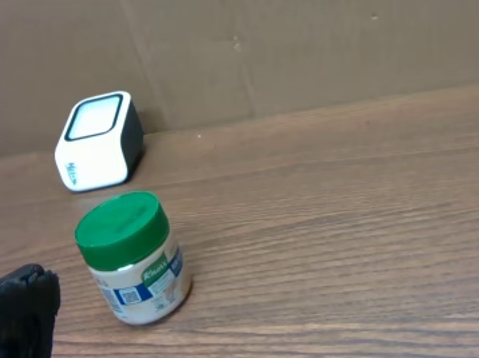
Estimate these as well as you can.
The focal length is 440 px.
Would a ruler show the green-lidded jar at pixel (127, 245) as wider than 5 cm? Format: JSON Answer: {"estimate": true}
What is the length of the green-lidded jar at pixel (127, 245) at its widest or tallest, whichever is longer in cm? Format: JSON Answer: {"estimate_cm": 9.9}
